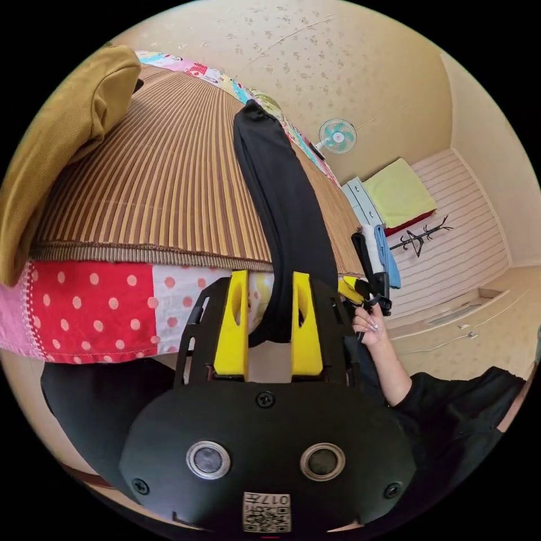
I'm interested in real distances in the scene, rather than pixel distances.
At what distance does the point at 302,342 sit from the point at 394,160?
3.292 meters

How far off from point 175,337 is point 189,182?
197 mm

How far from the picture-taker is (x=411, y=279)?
2.104 metres

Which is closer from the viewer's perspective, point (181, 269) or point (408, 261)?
point (181, 269)

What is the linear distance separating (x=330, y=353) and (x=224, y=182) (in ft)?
0.907

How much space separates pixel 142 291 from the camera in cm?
11.4

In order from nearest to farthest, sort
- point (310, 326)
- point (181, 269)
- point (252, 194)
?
point (310, 326) < point (181, 269) < point (252, 194)

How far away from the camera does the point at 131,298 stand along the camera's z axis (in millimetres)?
105

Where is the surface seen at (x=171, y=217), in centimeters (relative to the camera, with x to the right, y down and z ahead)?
(-11.1, -6.5, 14.6)

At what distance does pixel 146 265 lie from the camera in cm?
11.9

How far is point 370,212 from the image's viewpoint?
2.100 m

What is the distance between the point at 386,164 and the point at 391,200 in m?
0.695

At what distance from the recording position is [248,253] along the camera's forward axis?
0.215m

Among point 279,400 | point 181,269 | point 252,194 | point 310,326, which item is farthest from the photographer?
point 252,194

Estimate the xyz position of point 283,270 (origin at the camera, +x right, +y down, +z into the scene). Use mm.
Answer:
(15, -9, 233)

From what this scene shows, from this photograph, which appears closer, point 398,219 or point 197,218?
point 197,218

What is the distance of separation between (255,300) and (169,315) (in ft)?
0.368

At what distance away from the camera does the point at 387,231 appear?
216.9 centimetres

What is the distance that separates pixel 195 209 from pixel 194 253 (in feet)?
0.206

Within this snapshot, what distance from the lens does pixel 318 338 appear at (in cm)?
7.5

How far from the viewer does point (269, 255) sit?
0.242 metres

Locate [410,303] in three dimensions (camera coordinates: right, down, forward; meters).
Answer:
(2.377, 0.462, 2.123)

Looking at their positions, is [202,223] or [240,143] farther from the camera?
[240,143]
